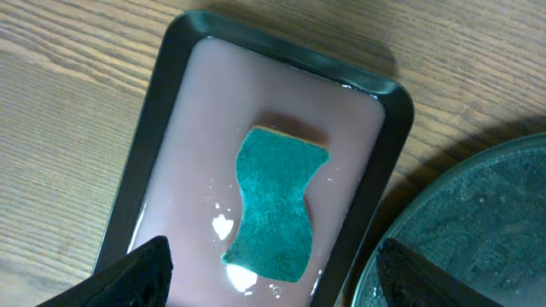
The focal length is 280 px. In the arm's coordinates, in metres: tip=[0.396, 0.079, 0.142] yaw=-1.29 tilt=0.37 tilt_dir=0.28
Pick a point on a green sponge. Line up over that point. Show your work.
Green sponge: at (279, 162)
Spot straight below the gripper: (273, 184)
Error right in the image ~ 0.005 m
Error up in the image ~ 0.017 m
Image right, in the arm's axes = (cos(yaw), sin(yaw)) = (cos(-1.29), sin(-1.29)) = (0.277, -0.961)
Image up, in the arm's axes = (-sin(yaw), cos(yaw)) = (0.961, 0.277)
Move = error right * image right + error up * image up = 0.005 * (0.277, -0.961) + 0.017 * (0.961, 0.277) = (0.018, 0.000) m
Goal = tip + move = (0.396, 0.079) + (0.018, 0.000) = (0.414, 0.079) m
Distance to move = sqrt(0.018**2 + 0.000**2) = 0.018 m
Lined up before the move (within 0.02 m)? 0.018 < 0.02, so yes
